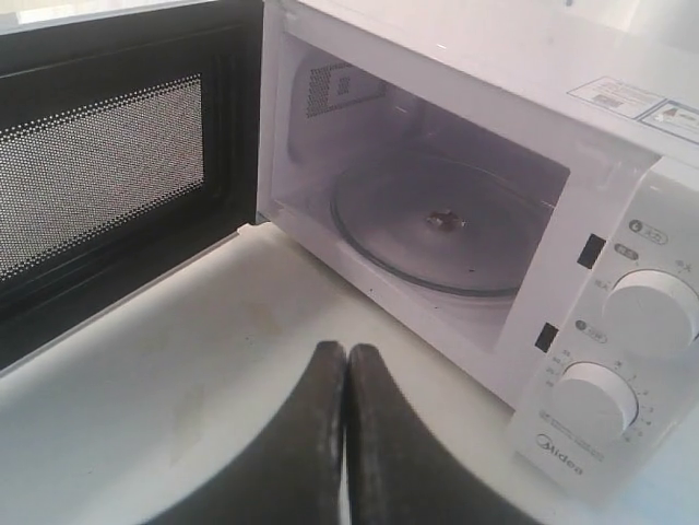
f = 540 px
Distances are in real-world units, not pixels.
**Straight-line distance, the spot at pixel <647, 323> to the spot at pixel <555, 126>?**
12.2 cm

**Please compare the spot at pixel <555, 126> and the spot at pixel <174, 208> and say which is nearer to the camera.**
The spot at pixel <555, 126>

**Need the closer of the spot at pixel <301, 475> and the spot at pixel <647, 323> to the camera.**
The spot at pixel <301, 475>

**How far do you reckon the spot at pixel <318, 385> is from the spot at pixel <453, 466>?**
2.9 cm

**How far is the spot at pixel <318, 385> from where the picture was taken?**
9.5 cm

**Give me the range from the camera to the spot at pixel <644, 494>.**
41.7 cm

